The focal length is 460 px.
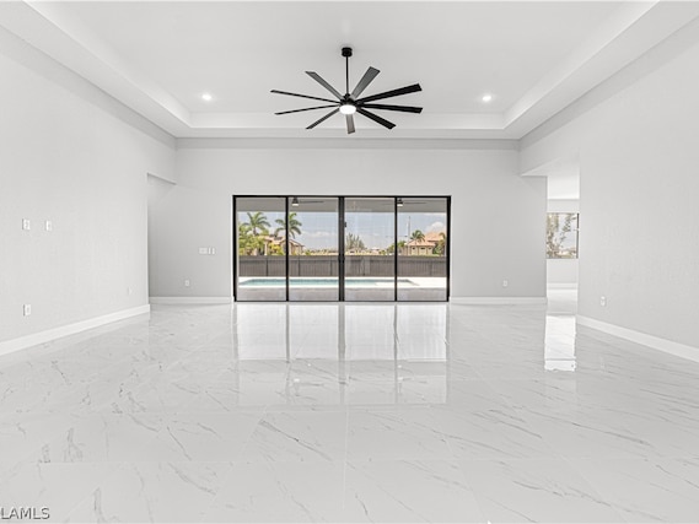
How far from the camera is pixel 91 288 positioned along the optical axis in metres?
6.49

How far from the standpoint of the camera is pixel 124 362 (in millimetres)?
4445

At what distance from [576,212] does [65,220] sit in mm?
13801

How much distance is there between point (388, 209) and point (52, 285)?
6.32 m

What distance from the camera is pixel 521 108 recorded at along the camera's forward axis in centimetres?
769

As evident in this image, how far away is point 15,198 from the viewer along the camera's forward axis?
4.97 metres

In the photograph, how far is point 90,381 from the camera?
12.5 ft

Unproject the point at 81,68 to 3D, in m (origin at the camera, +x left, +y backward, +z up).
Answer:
(3.37, -5.83, 2.44)

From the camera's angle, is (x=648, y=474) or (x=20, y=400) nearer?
(x=648, y=474)

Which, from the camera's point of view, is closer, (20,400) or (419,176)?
(20,400)

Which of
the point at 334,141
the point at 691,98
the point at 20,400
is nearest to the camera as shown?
the point at 20,400

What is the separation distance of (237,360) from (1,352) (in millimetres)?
2465

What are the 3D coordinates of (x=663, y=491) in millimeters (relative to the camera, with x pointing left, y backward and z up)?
(-1388, -2012, -1013)

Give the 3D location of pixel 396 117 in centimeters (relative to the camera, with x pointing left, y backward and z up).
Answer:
(-87, -851, 268)

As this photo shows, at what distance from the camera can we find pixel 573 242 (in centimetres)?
1452

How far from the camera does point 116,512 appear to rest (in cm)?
189

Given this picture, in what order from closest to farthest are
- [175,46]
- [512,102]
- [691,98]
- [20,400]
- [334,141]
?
[20,400]
[691,98]
[175,46]
[512,102]
[334,141]

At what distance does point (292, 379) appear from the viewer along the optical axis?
12.5 ft

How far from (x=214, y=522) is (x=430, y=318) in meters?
5.94

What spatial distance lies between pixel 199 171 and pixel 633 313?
8101mm

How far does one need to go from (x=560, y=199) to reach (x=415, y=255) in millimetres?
7039

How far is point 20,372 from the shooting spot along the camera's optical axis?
4051 millimetres

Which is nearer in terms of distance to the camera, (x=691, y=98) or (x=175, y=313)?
(x=691, y=98)
